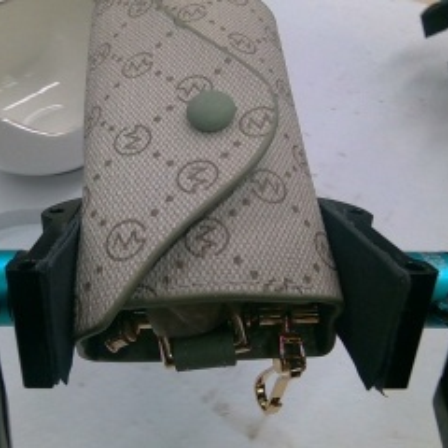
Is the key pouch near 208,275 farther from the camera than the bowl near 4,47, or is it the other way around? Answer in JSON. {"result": "bowl"}
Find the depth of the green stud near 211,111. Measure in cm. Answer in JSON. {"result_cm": 8.9}
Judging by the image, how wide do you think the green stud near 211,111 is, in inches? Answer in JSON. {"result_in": 0.4}
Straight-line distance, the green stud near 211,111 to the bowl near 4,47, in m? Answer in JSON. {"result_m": 0.257}
